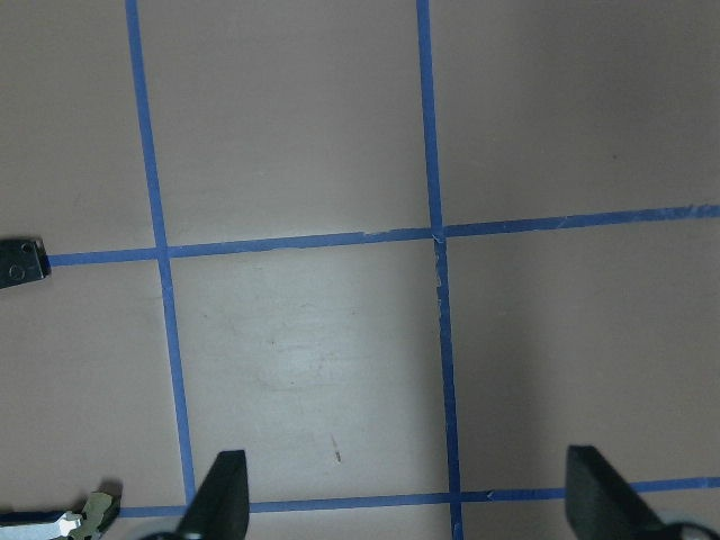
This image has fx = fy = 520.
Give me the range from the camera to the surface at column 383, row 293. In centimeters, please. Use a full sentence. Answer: From the viewpoint of this photo, the surface at column 383, row 293 is 45.3 cm away.
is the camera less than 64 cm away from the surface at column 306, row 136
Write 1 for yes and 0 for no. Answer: 1
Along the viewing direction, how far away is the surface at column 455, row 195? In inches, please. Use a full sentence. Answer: In this image, the depth of the surface at column 455, row 195 is roughly 17.3 in.
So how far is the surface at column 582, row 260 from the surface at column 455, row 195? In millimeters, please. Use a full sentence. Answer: The actual distance between the surface at column 582, row 260 and the surface at column 455, row 195 is close to 121 mm.
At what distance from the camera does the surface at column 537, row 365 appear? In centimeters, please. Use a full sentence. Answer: The surface at column 537, row 365 sits 45.5 cm from the camera.
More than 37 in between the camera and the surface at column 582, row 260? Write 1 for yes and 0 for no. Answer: 0
